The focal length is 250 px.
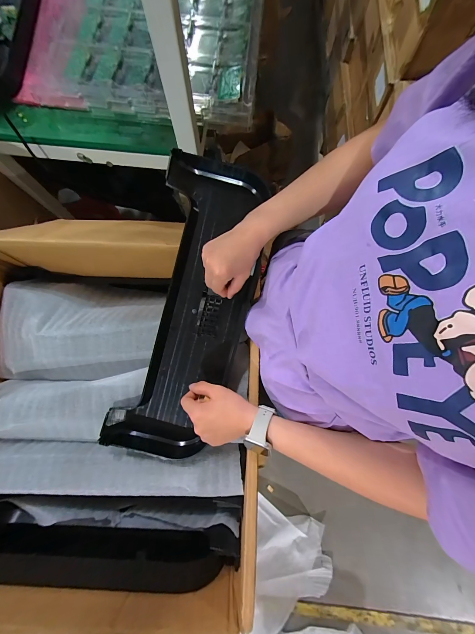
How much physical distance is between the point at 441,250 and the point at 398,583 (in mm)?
1608

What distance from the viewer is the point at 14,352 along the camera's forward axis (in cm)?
49.1

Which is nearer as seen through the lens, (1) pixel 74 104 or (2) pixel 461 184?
(2) pixel 461 184

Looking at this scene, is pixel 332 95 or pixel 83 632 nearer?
pixel 83 632

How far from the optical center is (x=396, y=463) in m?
0.287

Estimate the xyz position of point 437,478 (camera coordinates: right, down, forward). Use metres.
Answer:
(0.176, 0.142, 0.221)

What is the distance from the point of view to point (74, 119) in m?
0.562

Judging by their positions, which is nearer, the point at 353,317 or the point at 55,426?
the point at 353,317

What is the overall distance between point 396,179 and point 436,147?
0.082 feet

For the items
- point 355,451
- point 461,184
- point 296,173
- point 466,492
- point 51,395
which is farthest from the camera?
point 296,173

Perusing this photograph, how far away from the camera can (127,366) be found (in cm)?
47.5

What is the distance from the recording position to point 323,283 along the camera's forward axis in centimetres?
24.0

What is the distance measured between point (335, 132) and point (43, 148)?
3.844ft

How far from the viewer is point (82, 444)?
1.481ft

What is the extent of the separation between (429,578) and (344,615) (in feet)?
1.351

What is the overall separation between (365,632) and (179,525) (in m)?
1.220

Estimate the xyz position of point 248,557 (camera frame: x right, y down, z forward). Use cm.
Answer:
(1.5, 32.9, 34.5)

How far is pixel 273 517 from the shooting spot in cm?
104.3

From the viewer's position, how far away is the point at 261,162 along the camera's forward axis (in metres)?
1.448

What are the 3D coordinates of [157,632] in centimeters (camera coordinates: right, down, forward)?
(-10.3, 40.8, 32.6)

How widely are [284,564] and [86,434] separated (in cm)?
104.6

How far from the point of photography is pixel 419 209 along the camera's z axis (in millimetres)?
158

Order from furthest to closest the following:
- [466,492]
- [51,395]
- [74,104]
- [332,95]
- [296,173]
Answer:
1. [296,173]
2. [332,95]
3. [74,104]
4. [51,395]
5. [466,492]
